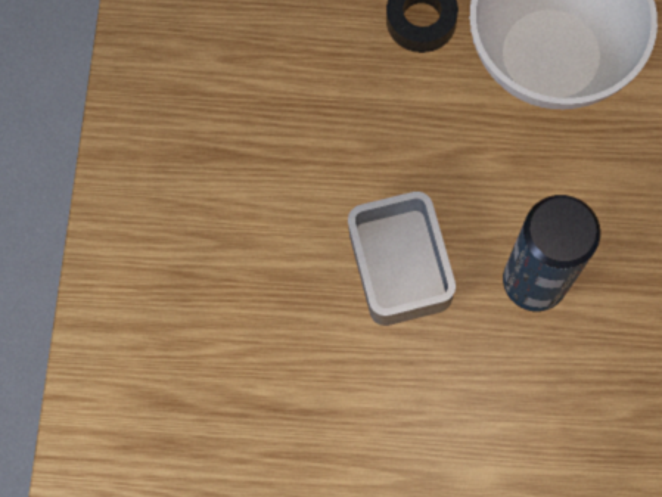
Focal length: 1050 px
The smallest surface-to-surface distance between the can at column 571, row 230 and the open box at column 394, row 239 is 4.1 cm.
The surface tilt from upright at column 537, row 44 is 90°.
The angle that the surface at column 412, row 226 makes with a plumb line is 90°.
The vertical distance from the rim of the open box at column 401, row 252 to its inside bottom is 3.0 cm.
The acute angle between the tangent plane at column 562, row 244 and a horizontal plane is 0°.
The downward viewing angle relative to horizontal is 73°.
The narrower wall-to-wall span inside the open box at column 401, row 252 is 5.7 cm.
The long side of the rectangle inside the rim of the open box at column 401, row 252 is 8.0 cm.
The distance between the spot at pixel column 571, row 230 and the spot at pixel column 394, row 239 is 17.8 cm.
